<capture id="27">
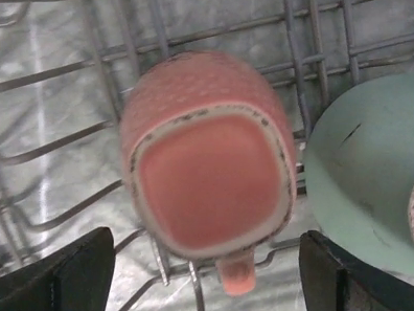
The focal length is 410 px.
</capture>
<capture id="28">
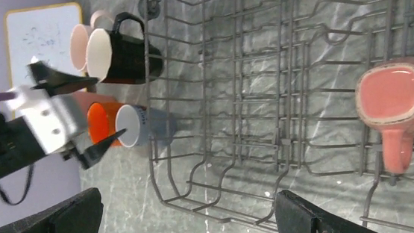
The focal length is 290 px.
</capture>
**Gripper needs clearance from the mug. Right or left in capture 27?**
left

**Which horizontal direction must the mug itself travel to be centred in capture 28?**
left

